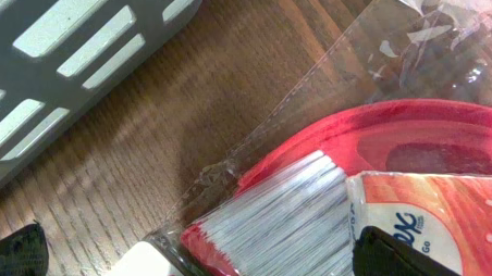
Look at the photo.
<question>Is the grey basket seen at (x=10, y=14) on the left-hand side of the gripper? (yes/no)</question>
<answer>Yes.</answer>
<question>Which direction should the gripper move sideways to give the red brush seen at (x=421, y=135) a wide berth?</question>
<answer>left</answer>
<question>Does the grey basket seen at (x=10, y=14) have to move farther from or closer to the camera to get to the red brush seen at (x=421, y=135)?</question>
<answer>farther</answer>
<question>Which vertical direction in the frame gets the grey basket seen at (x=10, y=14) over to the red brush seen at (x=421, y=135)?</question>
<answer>down</answer>
